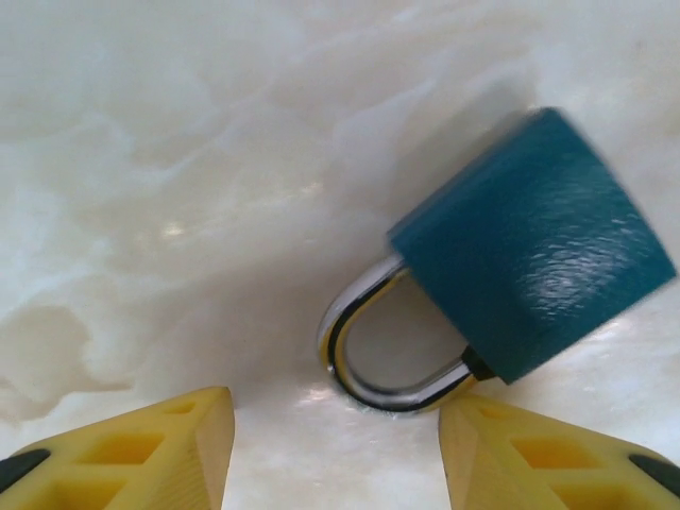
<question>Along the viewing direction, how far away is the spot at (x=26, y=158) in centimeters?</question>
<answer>approximately 8.6 centimeters</answer>
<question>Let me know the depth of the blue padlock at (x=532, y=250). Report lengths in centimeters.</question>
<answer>approximately 6.7 centimeters</answer>
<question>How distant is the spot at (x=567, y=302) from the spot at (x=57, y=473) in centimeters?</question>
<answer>approximately 8.2 centimeters</answer>
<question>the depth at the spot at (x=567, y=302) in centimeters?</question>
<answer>approximately 6.8 centimeters</answer>
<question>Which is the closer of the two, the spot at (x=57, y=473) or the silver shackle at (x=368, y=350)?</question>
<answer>the spot at (x=57, y=473)</answer>
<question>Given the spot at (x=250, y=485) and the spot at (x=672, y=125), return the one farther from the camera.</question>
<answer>the spot at (x=250, y=485)</answer>
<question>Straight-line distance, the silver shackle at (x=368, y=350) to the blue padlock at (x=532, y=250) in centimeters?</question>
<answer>approximately 4.0 centimeters</answer>
